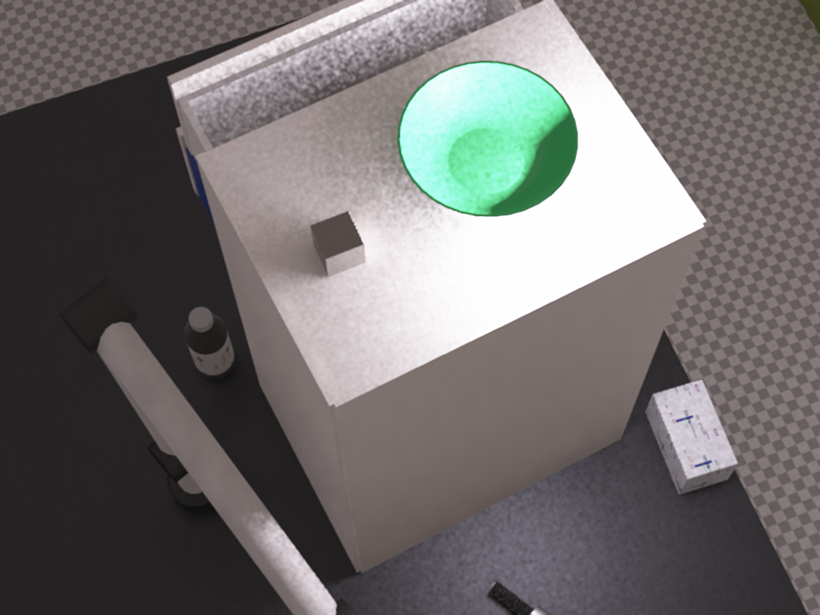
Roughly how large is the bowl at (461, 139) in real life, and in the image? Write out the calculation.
Physical size ~ 17.1 cm
Edge pixels: (397, 139), (578, 139)
Size in pixels = 578 - 397 = 181 px
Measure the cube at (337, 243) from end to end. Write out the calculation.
Physical size ~ 5.1 cm
Edge pixels: (328, 219), (348, 269)
Size in pixels = sqrt((348 - 328)**2 + (269 - 219)**2) = 54 px
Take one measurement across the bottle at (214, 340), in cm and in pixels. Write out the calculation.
Physical size ~ 5.3 cm
Edge pixels: (189, 349), (228, 336)
Size in pixels = sqrt((228 - 189)**2 + (349 - 336)**2) = 41 px
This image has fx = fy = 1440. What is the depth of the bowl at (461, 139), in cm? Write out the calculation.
Distance from the camera = focal length * physical size / size in pixels = 1440 * 17.1 / 181 = 136.0 cm
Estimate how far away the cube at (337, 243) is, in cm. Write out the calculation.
Distance from the camera = focal length * physical size / size in pixels = 1440 * 5.1 / 54 = 136.0 cm
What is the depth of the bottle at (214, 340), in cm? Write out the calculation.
Distance from the camera = focal length * physical size / size in pixels = 1440 * 5.3 / 41 = 186.1 cm
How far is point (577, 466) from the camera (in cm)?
191.9
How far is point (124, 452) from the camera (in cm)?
193.1
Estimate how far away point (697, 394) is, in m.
1.886
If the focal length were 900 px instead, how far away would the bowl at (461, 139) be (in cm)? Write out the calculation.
Distance from the camera = focal length * physical size / size in pixels = 900 * 17.1 / 181 = 85.0 cm
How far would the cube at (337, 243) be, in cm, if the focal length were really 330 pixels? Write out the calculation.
Distance from the camera = focal length * physical size / size in pixels = 330 * 5.1 / 54 = 31.2 cm
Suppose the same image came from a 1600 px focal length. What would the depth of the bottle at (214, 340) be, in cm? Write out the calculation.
Distance from the camera = focal length * physical size / size in pixels = 1600 * 5.3 / 41 = 206.8 cm
